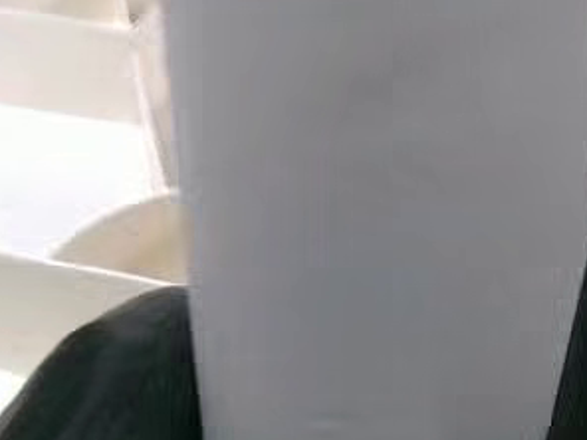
The range from the camera to the surface at x=114, y=369 is 7.5 cm.
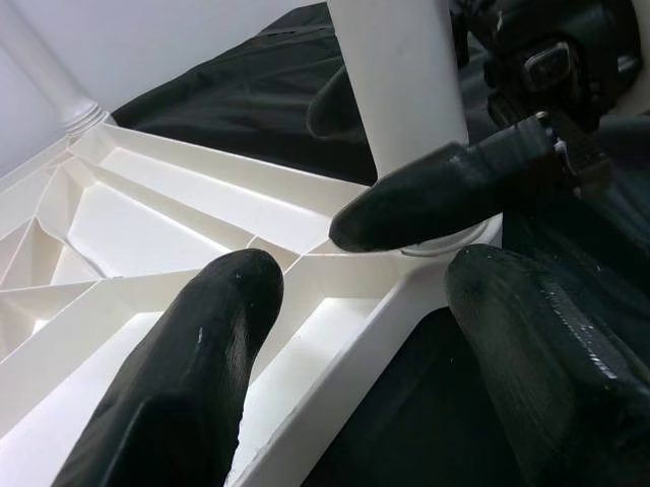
The range from the camera to the surface at x=44, y=346 is 22.0 cm.
